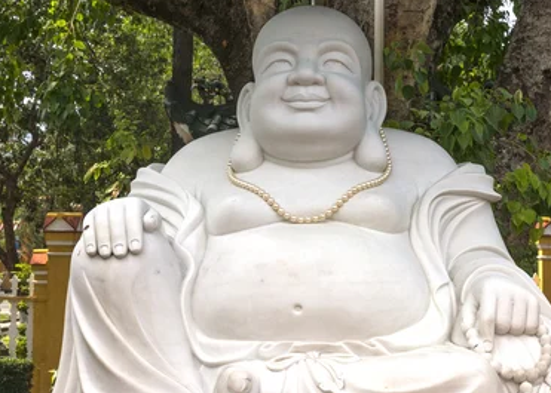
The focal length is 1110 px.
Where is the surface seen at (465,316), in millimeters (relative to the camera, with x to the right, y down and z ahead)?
(670, 425, 3910)

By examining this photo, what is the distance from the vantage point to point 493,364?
365 cm

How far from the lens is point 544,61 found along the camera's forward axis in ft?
21.6

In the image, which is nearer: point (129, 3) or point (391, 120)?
point (391, 120)

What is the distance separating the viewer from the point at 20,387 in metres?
10.4

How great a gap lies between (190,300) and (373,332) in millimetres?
659

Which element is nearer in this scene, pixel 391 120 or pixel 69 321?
pixel 69 321

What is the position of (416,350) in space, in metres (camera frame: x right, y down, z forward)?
(0.49, 0.53, 3.83)

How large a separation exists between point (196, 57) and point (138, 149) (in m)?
12.0

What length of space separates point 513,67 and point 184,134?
2.06 m

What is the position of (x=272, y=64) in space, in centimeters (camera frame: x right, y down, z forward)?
(-1, -52, 434)

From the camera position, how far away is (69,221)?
1092 centimetres

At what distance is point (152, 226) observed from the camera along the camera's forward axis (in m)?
3.88

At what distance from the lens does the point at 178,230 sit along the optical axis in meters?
4.21

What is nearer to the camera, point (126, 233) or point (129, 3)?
point (126, 233)

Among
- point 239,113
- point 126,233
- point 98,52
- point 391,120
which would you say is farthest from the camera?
point 98,52

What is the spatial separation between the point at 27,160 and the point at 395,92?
12233 mm

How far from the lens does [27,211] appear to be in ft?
64.8

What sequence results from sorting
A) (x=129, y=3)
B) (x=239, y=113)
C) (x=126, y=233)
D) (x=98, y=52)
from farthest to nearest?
(x=98, y=52) → (x=129, y=3) → (x=239, y=113) → (x=126, y=233)

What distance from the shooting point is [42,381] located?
433 inches

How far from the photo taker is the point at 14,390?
10319mm

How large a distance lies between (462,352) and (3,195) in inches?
612

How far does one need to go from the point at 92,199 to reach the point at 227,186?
14301 mm
